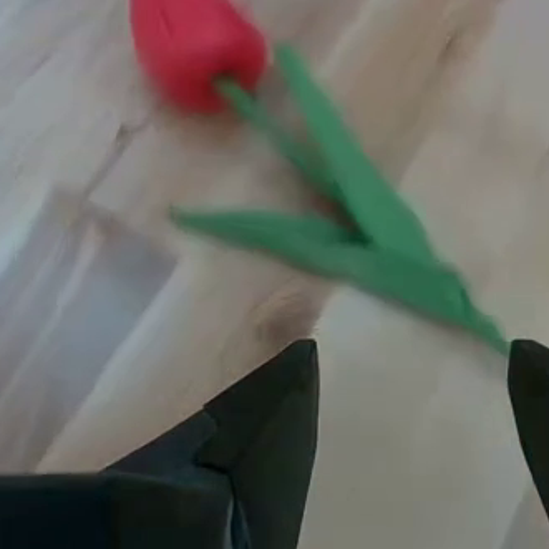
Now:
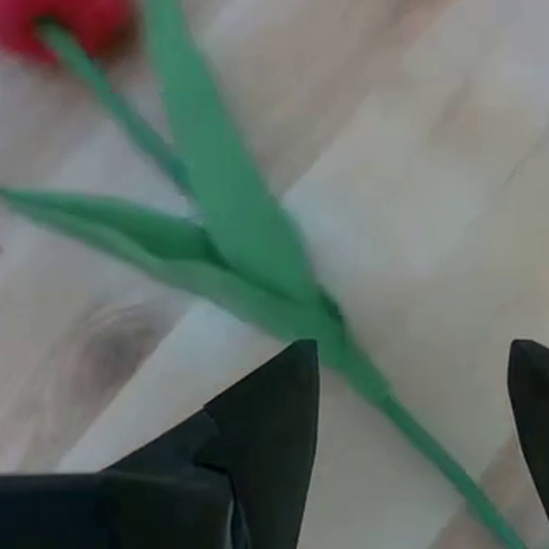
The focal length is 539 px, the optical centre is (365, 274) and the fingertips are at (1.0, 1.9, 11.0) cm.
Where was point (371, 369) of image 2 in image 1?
[483, 318]
